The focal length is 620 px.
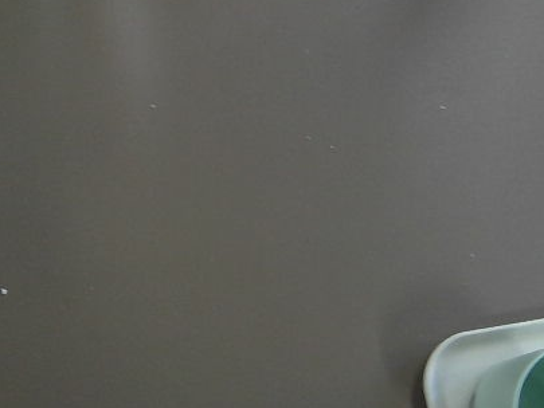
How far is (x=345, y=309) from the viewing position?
413 millimetres

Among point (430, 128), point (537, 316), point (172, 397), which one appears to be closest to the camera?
point (172, 397)

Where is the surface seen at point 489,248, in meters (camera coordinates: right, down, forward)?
(0.150, 0.031, 0.429)

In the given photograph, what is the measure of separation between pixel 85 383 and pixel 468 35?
36.3 centimetres

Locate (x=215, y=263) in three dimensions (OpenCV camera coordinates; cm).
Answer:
(-3.8, 4.0, 41.4)

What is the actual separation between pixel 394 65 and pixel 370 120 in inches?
1.84

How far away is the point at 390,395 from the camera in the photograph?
40.1 centimetres

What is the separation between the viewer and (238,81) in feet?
1.465

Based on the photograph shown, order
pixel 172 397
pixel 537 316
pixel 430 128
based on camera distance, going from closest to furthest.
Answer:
pixel 172 397 → pixel 537 316 → pixel 430 128

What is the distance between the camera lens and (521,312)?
420mm

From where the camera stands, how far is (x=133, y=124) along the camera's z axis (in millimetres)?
434

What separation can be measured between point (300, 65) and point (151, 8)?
11.4 centimetres

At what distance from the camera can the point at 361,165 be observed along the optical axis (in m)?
0.437

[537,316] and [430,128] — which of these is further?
[430,128]

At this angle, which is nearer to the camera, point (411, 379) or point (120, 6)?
point (411, 379)

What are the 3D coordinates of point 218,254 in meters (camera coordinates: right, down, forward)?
(-0.036, 0.034, 0.416)

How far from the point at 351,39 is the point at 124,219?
0.207 m

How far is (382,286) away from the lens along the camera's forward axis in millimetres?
418

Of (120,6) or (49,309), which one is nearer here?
(49,309)

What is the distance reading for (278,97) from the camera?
1.462 feet

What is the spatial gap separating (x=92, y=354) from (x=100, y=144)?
141 mm

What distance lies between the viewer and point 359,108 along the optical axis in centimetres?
44.8

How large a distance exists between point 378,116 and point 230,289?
0.161m
